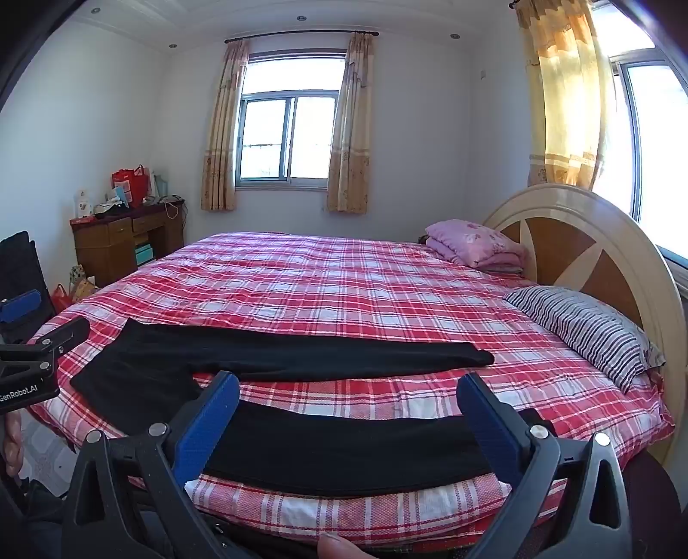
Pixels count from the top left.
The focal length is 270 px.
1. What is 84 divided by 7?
12
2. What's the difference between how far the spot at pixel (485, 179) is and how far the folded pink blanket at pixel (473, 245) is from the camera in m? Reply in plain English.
The spot at pixel (485, 179) is 0.56 meters farther back.
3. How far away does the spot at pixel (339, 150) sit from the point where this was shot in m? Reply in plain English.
2.07 meters or so.
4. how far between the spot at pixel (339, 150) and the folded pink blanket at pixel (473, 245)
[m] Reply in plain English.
1.51 meters
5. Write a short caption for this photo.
A sunny bedroom with clothing laid out on a plaid bed, seen past robotic grippers.
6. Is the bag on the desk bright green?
No, the bag on the desk is red.
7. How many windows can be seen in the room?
Two windows can be seen.
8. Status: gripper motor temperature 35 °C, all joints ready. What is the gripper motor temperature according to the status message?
35 °C
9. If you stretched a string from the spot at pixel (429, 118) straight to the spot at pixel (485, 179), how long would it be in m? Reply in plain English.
The distance is about 0.84 meters.
